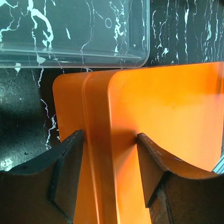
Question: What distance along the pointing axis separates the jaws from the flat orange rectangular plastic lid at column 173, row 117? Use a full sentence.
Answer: Projected onto the approach axis, the distance from the fingertips to the flat orange rectangular plastic lid at column 173, row 117 comes to 39 millimetres.

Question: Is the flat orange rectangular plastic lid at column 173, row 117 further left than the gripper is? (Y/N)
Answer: N.

